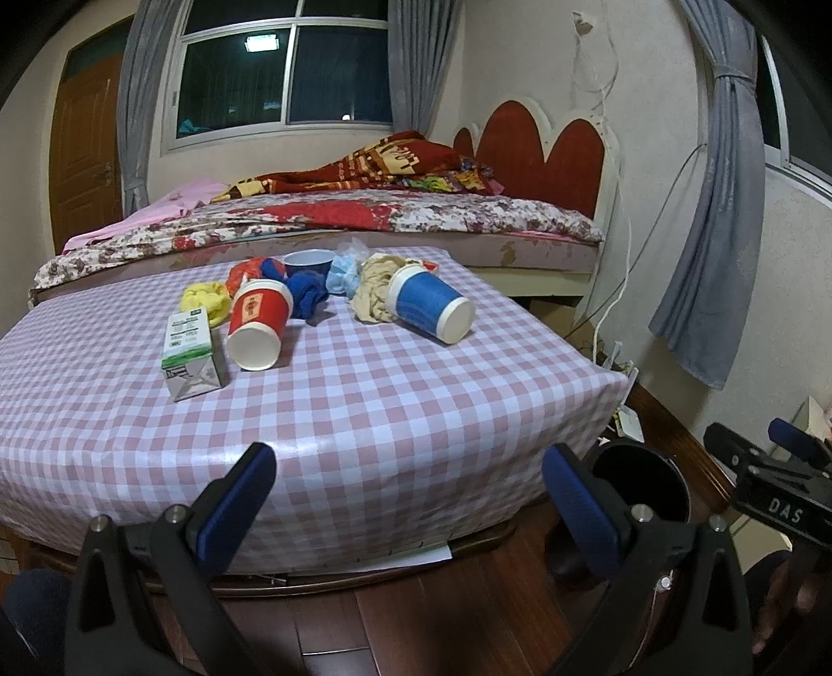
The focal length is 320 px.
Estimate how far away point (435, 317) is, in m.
0.318
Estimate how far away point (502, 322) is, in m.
0.391
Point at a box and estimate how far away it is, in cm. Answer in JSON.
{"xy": [189, 367], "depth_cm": 23.1}
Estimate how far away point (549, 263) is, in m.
0.927
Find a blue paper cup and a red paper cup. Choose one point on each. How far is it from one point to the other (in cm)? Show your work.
Blue paper cup: pixel (420, 299), depth ≈ 32.8 cm
Red paper cup: pixel (261, 311), depth ≈ 27.6 cm
Difference across the image ≈ 15.1 cm
Depth difference = 32.8 - 27.6 = 5.2 cm
Distance = √(difference across the image² + depth difference²) = √(15.1² + 5.2²) = 16.0 cm
